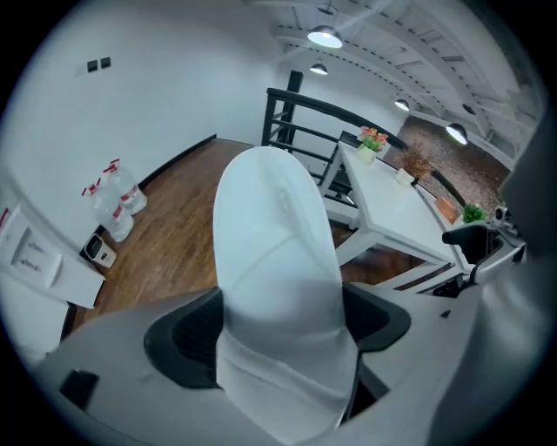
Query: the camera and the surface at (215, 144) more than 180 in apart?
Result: Nope.
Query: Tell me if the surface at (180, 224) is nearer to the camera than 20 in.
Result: Nope.
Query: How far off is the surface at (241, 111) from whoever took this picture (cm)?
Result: 236.5 cm.
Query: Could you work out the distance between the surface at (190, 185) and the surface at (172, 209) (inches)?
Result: 16.9 in.
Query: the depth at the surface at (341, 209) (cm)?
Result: 138.4 cm.
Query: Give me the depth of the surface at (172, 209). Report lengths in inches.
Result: 45.3 in.
